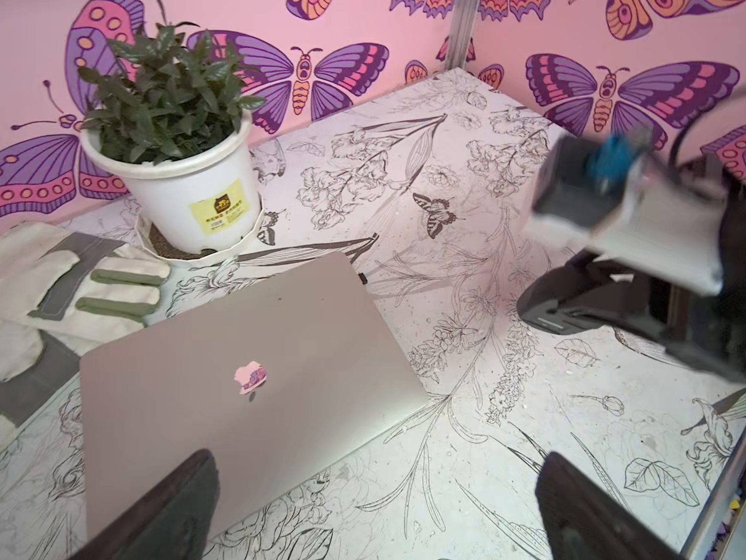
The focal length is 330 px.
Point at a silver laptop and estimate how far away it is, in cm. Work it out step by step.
Pixel: (165, 406)
Opposite edges: (194, 309), (271, 500)
Apparent size = √((271 − 194)² + (500 − 309)²) = 206 px
Physical size ≈ 21.3 cm
Distance = focal length × physical size / apparent size = 330 × 21.3 / 206 = 34.1 cm
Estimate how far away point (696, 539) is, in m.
0.29
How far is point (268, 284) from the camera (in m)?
0.40
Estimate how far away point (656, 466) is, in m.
0.32
